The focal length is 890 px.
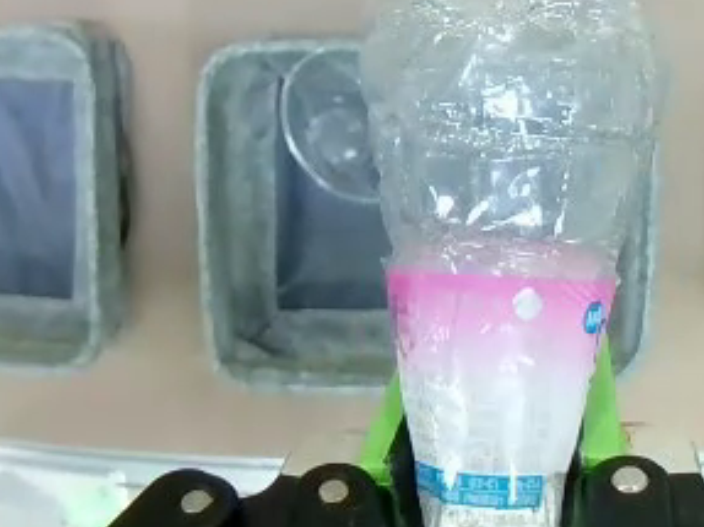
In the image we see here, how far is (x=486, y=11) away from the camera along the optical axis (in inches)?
4.32

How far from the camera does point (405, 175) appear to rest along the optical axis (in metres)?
0.11

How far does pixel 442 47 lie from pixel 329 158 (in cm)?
50.0

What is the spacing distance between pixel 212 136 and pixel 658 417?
0.39 metres

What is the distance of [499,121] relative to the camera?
108 mm

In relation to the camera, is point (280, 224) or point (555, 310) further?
point (280, 224)

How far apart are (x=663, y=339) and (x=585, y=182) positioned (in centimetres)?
56.9

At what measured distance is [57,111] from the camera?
611 millimetres

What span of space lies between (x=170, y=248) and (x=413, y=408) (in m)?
0.54

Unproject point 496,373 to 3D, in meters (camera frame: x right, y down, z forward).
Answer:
(0.018, 0.014, 0.112)

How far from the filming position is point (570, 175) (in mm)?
110

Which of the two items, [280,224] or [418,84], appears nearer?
[418,84]

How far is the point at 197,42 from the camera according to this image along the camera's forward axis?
60.0cm

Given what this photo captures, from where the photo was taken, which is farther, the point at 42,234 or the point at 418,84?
the point at 42,234

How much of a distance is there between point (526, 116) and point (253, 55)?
442 mm

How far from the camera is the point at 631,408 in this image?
2.140ft

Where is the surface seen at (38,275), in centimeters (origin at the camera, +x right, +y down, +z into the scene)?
(-23.5, 1.3, 64.1)

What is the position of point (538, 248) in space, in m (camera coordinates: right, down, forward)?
(0.023, -0.002, 0.110)

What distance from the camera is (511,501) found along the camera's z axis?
118 millimetres

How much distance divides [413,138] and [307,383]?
1.556ft

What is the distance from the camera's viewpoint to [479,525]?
12.2 cm
